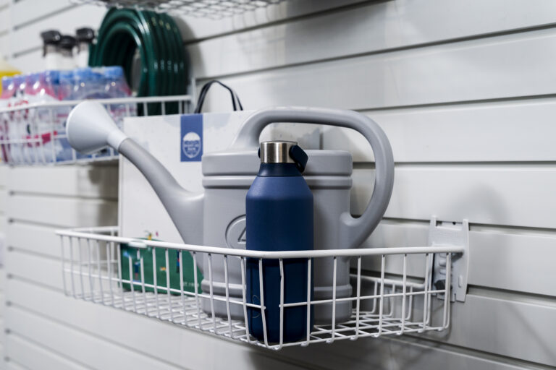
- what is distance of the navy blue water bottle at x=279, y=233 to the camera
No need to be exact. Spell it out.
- one hundred eight centimetres
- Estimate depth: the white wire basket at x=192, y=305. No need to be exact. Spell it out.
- one hundred thirty-three centimetres
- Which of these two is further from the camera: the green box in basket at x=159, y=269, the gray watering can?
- the green box in basket
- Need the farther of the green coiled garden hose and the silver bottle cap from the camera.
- the green coiled garden hose
